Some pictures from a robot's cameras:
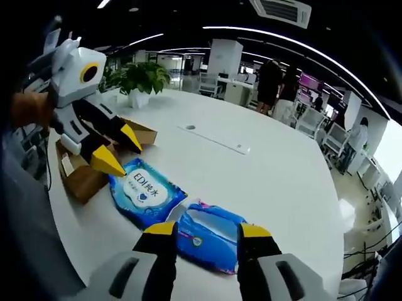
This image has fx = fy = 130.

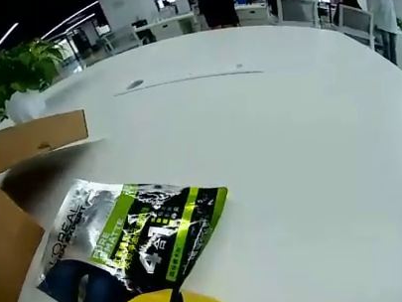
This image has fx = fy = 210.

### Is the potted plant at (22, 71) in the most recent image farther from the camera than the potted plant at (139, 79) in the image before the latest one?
no

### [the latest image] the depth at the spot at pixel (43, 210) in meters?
0.192 meters

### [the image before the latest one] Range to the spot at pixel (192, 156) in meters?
0.398 meters

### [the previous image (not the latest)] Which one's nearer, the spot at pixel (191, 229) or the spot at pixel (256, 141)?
the spot at pixel (191, 229)

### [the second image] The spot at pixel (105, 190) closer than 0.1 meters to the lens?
no

